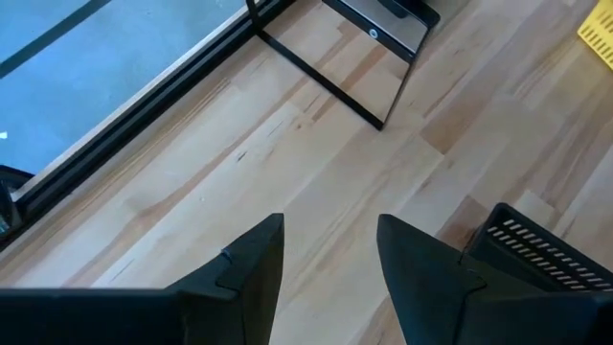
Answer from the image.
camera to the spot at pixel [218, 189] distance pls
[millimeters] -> About 337 mm
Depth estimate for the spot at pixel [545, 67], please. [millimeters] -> About 380 mm
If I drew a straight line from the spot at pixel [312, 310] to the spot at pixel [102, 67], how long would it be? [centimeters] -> About 154 cm
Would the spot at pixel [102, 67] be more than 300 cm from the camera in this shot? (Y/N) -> N
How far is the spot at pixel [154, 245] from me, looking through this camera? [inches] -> About 13 in
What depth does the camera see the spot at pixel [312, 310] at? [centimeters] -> About 30 cm
